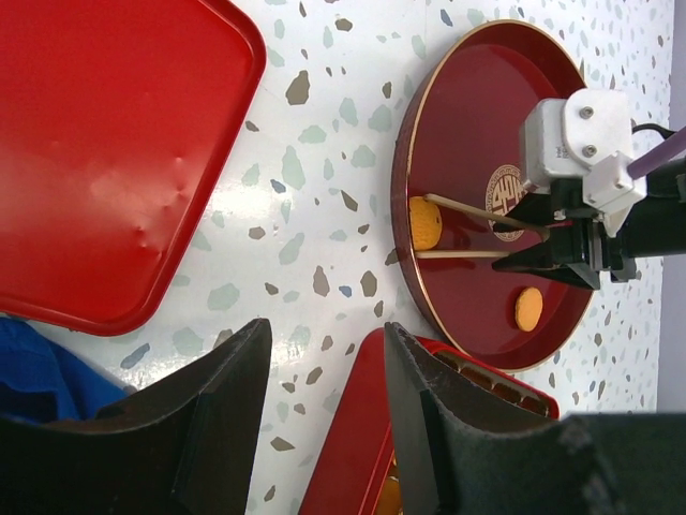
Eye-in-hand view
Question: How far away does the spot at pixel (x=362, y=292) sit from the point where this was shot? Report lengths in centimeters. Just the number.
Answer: 29.9

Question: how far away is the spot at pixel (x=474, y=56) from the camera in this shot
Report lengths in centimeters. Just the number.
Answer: 35.0

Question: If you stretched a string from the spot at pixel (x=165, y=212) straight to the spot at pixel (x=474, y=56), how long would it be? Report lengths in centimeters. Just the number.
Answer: 28.2

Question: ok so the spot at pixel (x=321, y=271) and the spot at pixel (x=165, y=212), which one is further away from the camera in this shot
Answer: spot at pixel (x=321, y=271)

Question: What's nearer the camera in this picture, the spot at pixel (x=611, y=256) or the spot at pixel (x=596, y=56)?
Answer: spot at pixel (x=611, y=256)

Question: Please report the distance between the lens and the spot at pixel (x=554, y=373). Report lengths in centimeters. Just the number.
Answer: 45.7

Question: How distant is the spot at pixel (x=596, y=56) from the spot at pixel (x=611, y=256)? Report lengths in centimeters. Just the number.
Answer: 36.5

